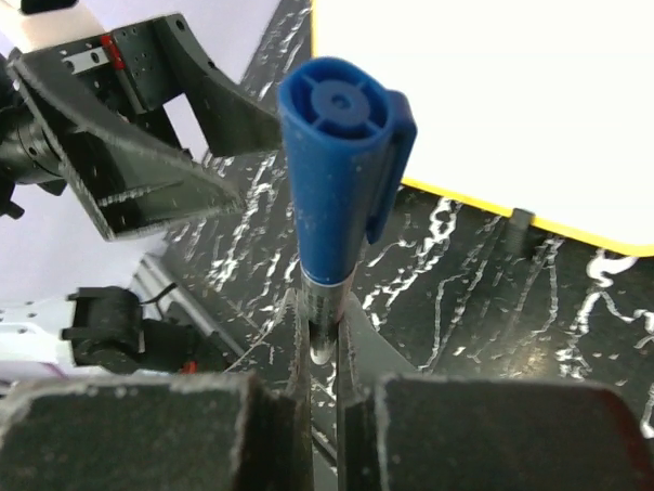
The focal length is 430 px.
**Question:** Estimate, in the real 3D scene, the distance from the point at x=220, y=140 to the point at x=342, y=5. [metres]
**Answer:** 0.179 m

**Question:** Give me the range from the camera to the point at x=342, y=5. [metres]
**Answer:** 0.379 m

**Question:** Depth ordering question: the point at x=562, y=194 in front of the point at x=384, y=26 relative to the camera? (Y/N)
**Answer:** Y

**Question:** Relative to the camera, is the point at x=554, y=113 nearer than the point at x=453, y=307? (Y/N)
**Answer:** Y

**Question:** What depth does the camera see the point at x=264, y=321 at? [metres]
**Answer:** 0.475 m

